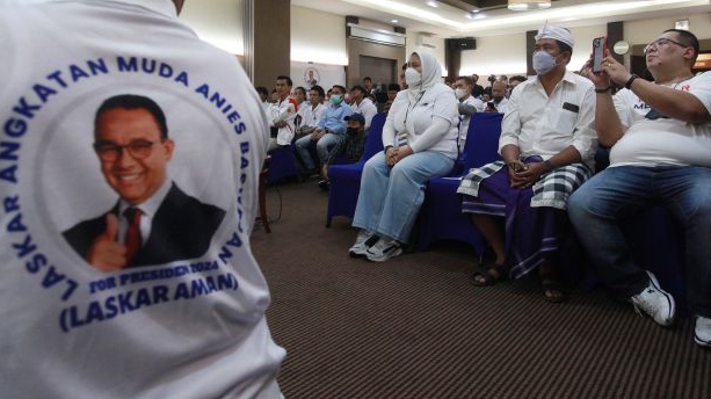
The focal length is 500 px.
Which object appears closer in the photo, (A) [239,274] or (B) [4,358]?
(B) [4,358]

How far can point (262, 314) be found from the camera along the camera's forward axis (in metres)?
0.68

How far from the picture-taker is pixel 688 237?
180cm

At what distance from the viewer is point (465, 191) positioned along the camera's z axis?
2415mm

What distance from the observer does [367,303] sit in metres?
2.14

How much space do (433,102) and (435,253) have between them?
910mm

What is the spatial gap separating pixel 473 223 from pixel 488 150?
1.78ft

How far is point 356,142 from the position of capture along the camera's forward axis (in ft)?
16.1

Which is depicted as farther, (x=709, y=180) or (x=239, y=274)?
(x=709, y=180)

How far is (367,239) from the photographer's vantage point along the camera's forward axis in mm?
2875

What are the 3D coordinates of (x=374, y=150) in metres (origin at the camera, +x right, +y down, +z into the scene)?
(0.13, -0.34, 3.43)

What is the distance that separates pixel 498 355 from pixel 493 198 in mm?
880

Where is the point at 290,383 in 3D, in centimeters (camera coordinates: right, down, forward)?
(-20, 56, 151)

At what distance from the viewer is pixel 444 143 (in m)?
2.99

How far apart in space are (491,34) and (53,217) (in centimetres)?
1305

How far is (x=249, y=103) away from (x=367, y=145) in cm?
285

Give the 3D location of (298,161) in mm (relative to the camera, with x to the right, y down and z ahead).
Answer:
(-661, -439, 5777)

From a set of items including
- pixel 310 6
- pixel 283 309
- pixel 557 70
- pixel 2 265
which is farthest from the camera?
pixel 310 6

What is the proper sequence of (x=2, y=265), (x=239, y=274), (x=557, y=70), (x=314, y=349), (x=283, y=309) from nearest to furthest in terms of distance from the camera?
(x=2, y=265) → (x=239, y=274) → (x=314, y=349) → (x=283, y=309) → (x=557, y=70)

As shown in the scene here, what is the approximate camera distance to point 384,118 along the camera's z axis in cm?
342

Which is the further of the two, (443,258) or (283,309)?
(443,258)

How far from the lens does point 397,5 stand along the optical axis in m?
9.73

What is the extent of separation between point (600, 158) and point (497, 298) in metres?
1.01
